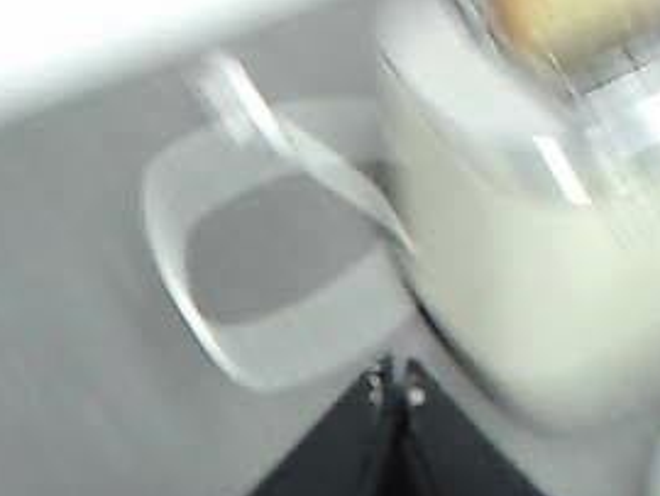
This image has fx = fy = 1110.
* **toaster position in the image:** <622, 248>
